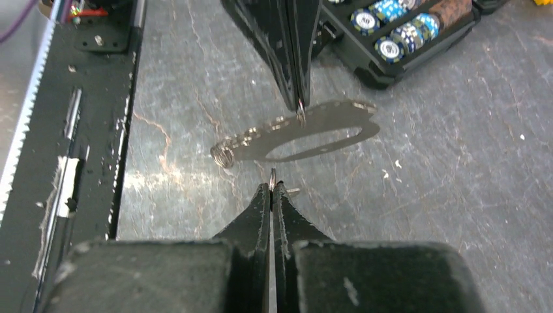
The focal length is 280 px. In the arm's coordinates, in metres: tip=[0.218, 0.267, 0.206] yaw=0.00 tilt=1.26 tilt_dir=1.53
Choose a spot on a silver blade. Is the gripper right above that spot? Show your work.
Silver blade: pixel (21, 128)
Where the gripper would land: (256, 231)
Error right in the picture ≈ -0.291 m
Error up in the picture ≈ 0.121 m
Picture right, in the arm's axes = (cos(yaw), sin(yaw)) = (cos(0.00), sin(0.00)) = (1.000, 0.000)
Picture up, in the arm's axes = (-sin(yaw), cos(yaw)) = (0.000, 1.000)
Move = error right × picture right + error up × picture up = -0.291 × (1.000, 0.000) + 0.121 × (0.000, 1.000) = (-0.291, 0.121) m
Target = tip + move = (0.218, 0.267) + (-0.291, 0.121) = (-0.073, 0.388) m
Length of the move = √((-0.291)² + 0.121²) = 0.315 m
Lined up (within 0.02 m)? 0.315 ≥ 0.02, so no
